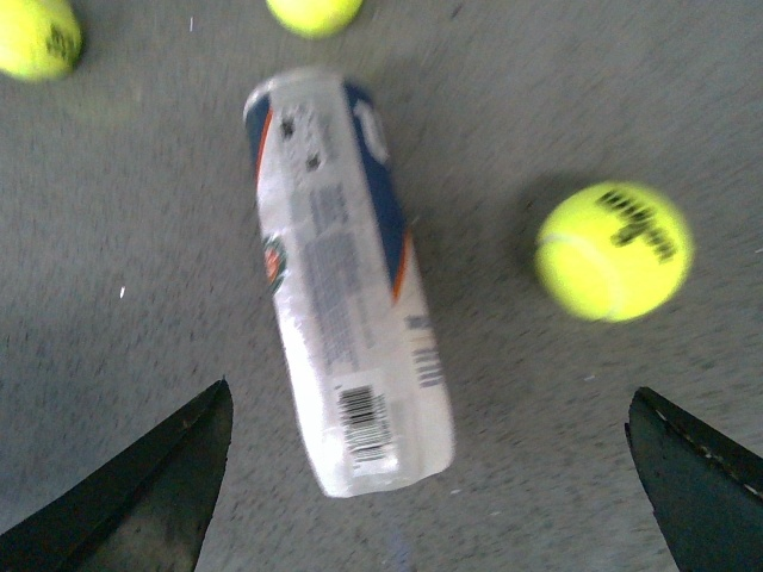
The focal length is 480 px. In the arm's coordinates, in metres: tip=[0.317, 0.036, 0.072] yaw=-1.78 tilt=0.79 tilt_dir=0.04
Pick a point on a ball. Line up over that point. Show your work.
Ball: at (615, 249)
Going straight down, the gripper lands at: (467, 403)
Offset right in the image ≈ 0.065 m
Offset up in the image ≈ 0.061 m
Image right, in the arm's axes = (cos(yaw), sin(yaw)) = (cos(-1.78), sin(-1.78)) = (-0.208, -0.978)
Image up, in the arm's axes = (-sin(yaw), cos(yaw)) = (0.978, -0.208)
Move = offset right × image right + offset up × image up = 0.065 × (-0.208, -0.978) + 0.061 × (0.978, -0.208) = (0.046, -0.076) m
Target = tip + move = (0.317, 0.036) + (0.046, -0.076) = (0.363, -0.040) m
Length of the move = √(0.046² + (-0.076)²) = 0.089 m
Lined up before moving (within 0.02 m)? 0.089 ≥ 0.02, so no
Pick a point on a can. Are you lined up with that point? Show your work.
Can: at (372, 404)
Going straight down, the gripper lands at: (467, 403)
Offset right in the image ≈ -0.036 m
Offset up in the image ≈ -0.002 m
Image right, in the arm's axes = (cos(yaw), sin(yaw)) = (cos(-1.78), sin(-1.78)) = (-0.208, -0.978)
Image up, in the arm's axes = (-sin(yaw), cos(yaw)) = (0.978, -0.208)
Move = offset right × image right + offset up × image up = -0.036 × (-0.208, -0.978) + (-0.002) × (0.978, -0.208) = (0.006, 0.036) m
Target = tip + move = (0.317, 0.036) + (0.006, 0.036) = (0.323, 0.072) m
Length of the move = √(0.006² + 0.036²) = 0.036 m
Lined up (within 0.02 m)? 0.036 ≥ 0.02, so no
